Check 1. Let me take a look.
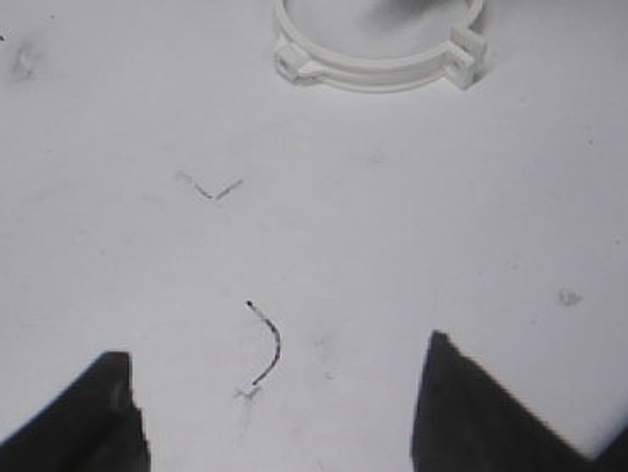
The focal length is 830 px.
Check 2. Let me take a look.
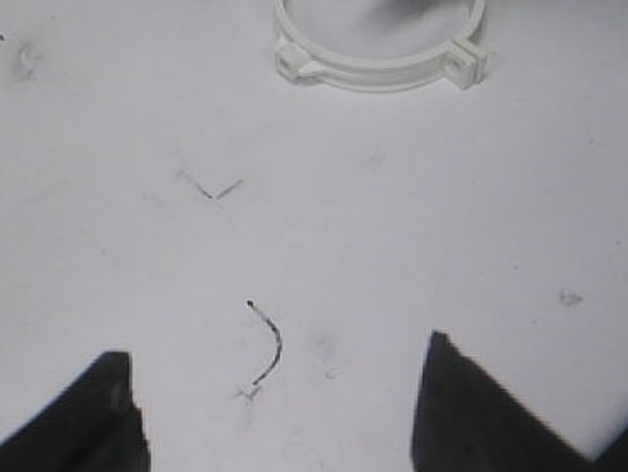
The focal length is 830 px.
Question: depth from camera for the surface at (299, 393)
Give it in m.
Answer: Close to 0.369 metres.

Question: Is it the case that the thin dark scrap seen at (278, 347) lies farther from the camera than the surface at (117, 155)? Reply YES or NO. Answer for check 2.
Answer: NO.

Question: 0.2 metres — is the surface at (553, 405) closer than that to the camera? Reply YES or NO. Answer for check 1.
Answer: NO.

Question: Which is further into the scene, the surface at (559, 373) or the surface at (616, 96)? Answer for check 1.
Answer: The surface at (616, 96) lies farther out.

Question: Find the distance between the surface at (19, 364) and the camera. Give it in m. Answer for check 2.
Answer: 0.378 metres.

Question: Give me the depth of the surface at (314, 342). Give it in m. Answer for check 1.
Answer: Depth: 0.382 metres.

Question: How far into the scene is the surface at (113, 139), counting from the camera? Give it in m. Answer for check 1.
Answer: Its depth is about 0.445 metres.

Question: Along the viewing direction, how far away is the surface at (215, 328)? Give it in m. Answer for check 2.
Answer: The surface at (215, 328) sits about 0.386 metres away.

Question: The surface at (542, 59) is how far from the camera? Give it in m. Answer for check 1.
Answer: Maybe 0.470 metres.

